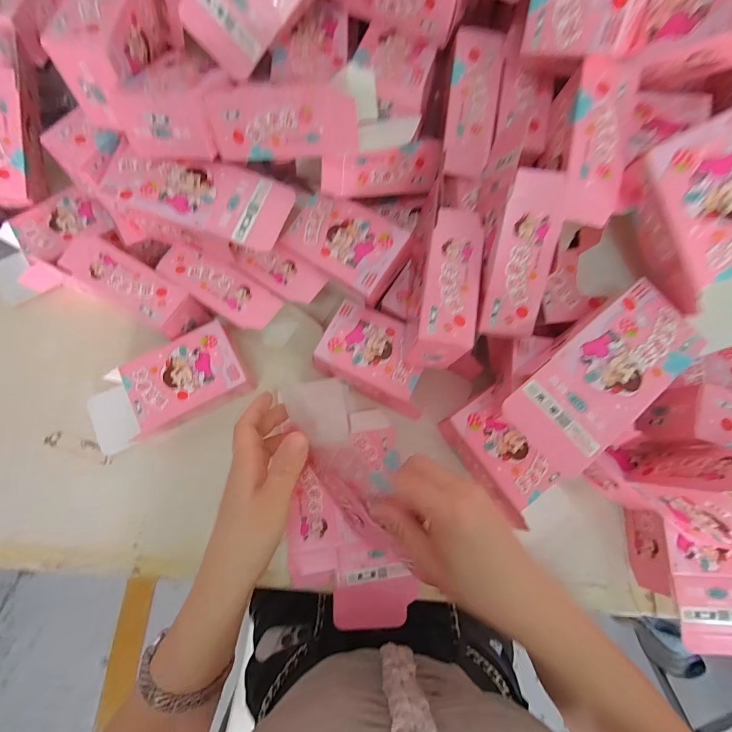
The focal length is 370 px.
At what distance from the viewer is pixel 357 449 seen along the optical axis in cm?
38.3

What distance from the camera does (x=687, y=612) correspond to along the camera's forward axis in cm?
31.7

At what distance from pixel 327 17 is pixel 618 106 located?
28.3cm

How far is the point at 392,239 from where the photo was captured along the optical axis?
351mm

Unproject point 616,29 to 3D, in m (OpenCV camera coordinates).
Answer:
(0.176, -0.236, 0.264)

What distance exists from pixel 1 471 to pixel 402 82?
1.755ft

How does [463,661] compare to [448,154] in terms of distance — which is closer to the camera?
[448,154]

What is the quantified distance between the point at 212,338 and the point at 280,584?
24.6 centimetres

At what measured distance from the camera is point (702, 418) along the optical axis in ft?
0.941

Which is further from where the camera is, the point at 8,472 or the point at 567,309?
the point at 8,472

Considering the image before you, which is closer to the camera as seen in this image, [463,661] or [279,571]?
[279,571]

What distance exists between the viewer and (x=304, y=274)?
0.365 meters

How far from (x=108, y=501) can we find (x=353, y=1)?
0.541 m

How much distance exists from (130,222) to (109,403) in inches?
7.20

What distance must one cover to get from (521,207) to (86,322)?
1.467 ft

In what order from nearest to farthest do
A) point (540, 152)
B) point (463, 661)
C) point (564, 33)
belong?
point (564, 33)
point (540, 152)
point (463, 661)

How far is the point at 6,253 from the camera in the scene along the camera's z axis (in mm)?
435

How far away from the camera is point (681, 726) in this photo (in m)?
0.271

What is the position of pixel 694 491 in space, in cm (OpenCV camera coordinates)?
(23.8, 9.1, 26.8)

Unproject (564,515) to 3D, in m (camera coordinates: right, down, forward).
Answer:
(0.198, 0.149, 0.369)

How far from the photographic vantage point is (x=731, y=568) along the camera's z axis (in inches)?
12.64

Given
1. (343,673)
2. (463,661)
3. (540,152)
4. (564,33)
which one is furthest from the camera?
(463,661)

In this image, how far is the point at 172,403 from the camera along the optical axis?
1.160 ft
